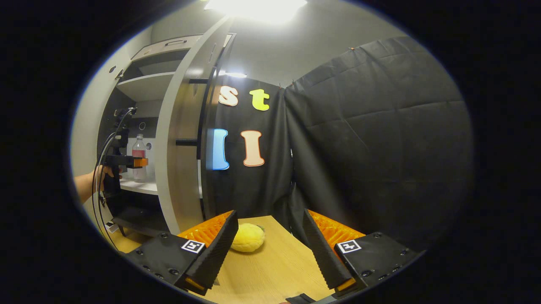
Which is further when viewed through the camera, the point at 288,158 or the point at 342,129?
the point at 288,158

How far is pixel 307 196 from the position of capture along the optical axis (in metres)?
0.992

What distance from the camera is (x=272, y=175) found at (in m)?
1.080

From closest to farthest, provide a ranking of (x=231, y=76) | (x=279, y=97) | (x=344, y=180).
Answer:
(x=344, y=180), (x=231, y=76), (x=279, y=97)

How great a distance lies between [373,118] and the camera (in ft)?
1.686

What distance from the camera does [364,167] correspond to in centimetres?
59.2

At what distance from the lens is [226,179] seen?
35.49 inches

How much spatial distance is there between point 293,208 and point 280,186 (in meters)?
0.270

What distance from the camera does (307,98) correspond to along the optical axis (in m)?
0.974

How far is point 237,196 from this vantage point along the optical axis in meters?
0.949

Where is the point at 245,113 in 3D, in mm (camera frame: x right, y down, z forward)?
(-203, -371, 1009)

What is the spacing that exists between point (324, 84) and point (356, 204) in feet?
3.073

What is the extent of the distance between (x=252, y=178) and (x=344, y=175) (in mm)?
654

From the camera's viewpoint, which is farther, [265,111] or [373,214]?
[265,111]

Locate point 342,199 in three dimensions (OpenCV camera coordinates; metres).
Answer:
(0.460, 0.324, 0.740)

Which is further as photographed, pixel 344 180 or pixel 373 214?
pixel 344 180

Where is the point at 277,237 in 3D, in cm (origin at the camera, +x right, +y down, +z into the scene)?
(4.0, 54.9, 65.6)

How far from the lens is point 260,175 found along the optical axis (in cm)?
104.2

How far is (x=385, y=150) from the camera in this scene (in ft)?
1.575

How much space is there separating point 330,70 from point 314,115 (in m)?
0.433

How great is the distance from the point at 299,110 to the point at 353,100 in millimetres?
513

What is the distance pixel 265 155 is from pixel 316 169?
41.4 cm

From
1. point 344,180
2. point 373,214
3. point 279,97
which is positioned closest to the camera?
point 373,214
